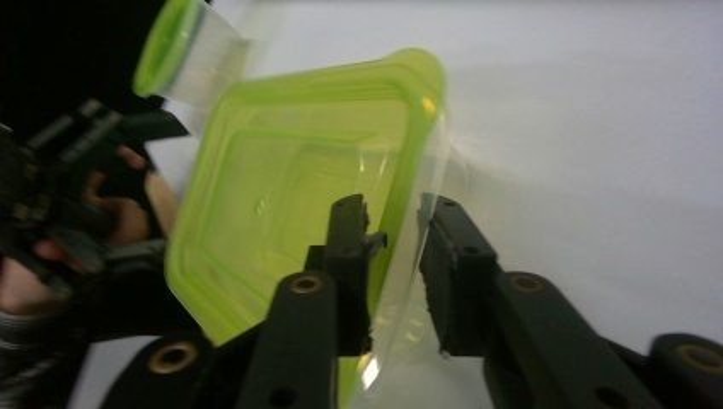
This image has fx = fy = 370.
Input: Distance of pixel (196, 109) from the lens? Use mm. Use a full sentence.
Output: Along the camera's viewing axis, pixel (196, 109) is 379 mm out.
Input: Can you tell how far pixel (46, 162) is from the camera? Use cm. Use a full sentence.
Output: Along the camera's viewing axis, pixel (46, 162) is 24.4 cm out.
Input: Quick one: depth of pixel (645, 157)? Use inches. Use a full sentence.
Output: Pixel (645, 157) sits 4.2 in from the camera.
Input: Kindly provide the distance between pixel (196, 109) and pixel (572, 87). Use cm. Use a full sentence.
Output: The Euclidean distance from pixel (196, 109) to pixel (572, 87) measures 35.3 cm.
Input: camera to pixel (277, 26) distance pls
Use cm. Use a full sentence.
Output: Pixel (277, 26) is at a depth of 30.4 cm.
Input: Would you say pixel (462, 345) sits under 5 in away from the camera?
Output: yes
